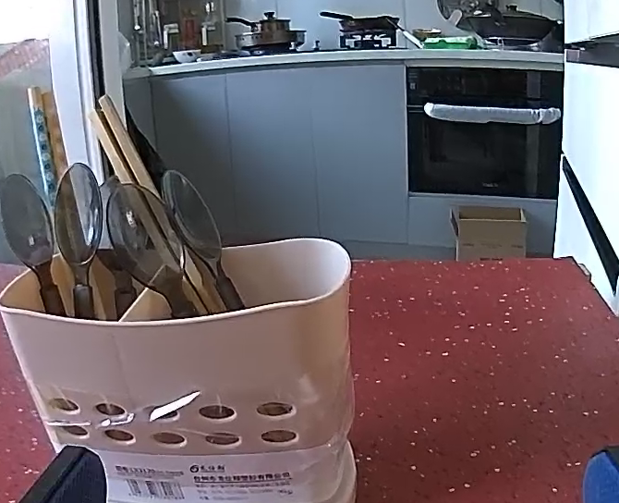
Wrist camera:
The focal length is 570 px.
- Pixel (322, 433) further away than pixel (366, 138)?
A) Yes
B) No
- B) No
- Estimate the camera's range to pixel (392, 222).
A) 2.09 m
B) 1.45 m
- A) 2.09 m
- Please report the distance between the lens and pixel (204, 87).
A) 1.16 m
B) 2.14 m
- B) 2.14 m
- What distance is pixel (464, 460) from the camera at?
A) 0.44 m
B) 0.30 m
- B) 0.30 m
- Let me check the distance from pixel (40, 47) to pixel (536, 129).
A) 2.90 m
B) 1.61 m
C) 0.89 m
D) 0.50 m
- B) 1.61 m
- What's the camera's distance to pixel (40, 47)?
A) 0.66 m
B) 1.20 m
C) 0.37 m
- A) 0.66 m
- Estimate the real-world distance between pixel (322, 433) and pixel (366, 138).
A) 0.93 m
B) 1.84 m
- B) 1.84 m
- Could you estimate how far pixel (536, 129) is from the camera?
A) 8.96 m
B) 3.08 m
C) 1.81 m
D) 5.25 m
- C) 1.81 m
